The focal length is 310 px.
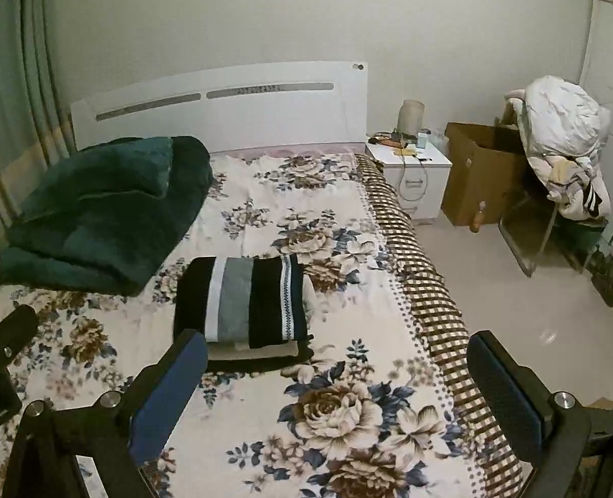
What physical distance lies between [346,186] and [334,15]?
898 mm

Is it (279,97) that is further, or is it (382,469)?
(279,97)

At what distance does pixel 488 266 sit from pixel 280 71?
1567 mm

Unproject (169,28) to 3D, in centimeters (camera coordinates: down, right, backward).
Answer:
(-109.1, -71.9, -114.7)

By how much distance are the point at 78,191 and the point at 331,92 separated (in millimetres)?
1282

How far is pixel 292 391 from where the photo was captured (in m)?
0.635

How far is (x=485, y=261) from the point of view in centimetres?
158.5

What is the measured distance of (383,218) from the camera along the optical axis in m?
1.116

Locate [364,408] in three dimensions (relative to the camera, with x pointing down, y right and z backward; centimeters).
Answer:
(34.8, 11.9, -60.0)

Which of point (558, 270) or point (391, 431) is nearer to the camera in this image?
point (391, 431)

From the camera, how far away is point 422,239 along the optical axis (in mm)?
1732

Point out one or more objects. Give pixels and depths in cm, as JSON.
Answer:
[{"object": "white nightstand", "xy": [409, 181], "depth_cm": 158.3}, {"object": "cardboard box", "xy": [480, 181], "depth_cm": 158.7}]

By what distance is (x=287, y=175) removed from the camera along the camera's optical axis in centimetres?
134.9

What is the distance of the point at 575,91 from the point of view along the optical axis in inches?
38.89

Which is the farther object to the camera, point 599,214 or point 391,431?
point 599,214

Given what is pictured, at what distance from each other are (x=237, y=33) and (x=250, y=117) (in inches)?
18.11

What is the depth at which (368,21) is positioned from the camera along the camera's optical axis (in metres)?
1.244

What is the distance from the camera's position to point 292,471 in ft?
1.633
